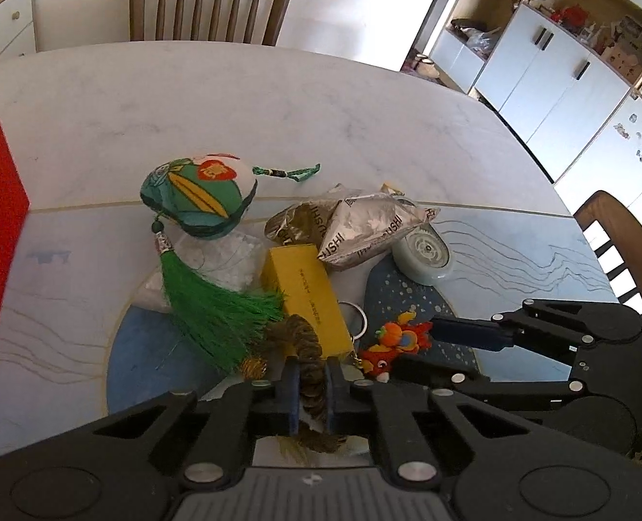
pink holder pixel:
not in view
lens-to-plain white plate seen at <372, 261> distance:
can't see any plain white plate
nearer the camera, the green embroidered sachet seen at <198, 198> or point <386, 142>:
the green embroidered sachet seen at <198, 198>
